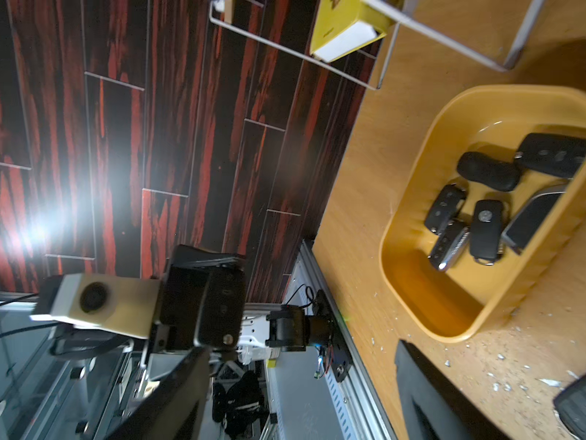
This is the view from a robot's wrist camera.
Prompt: Find the real distance, not the image one, between pixel (x=37, y=250) and pixel (x=197, y=349). A rough figure will do.
Response: Around 86 centimeters.

Prompt: camera to pixel (x=37, y=250) distance pls
A rough figure will do.
Response: 67 centimeters or so.

Prompt: How far from the camera would you say pixel (x=326, y=105) is? A rough figure will do.
Response: 66 centimeters.

Prompt: What distance is pixel (x=182, y=36) from the camera at? A rough figure will do.
Response: Looks like 53 centimeters.

Prompt: Which sits in front relative to the camera, pixel (x=197, y=349) or pixel (x=499, y=377)?
Response: Pixel (x=197, y=349) sits closer.

Prompt: what is distance of pixel (x=141, y=313) to the camera
A rough figure will do.
Response: I'd estimate 21 centimeters.

Prompt: Is pixel (x=527, y=198) nearer than 19 centimeters to the camera or not?
Response: No.

Prompt: how far between pixel (x=141, y=313) and pixel (x=326, y=105)
A rough figure will do.
Response: They're about 62 centimeters apart.

